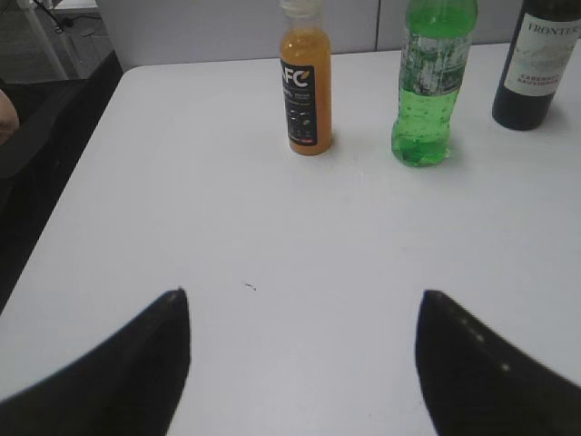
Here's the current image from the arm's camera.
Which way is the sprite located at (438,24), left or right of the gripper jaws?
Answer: right
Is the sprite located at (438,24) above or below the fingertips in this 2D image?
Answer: above
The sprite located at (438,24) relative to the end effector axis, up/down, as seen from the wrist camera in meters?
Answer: up: 0.082
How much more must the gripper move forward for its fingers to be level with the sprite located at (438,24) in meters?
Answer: 0.302
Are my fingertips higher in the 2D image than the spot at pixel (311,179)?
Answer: no
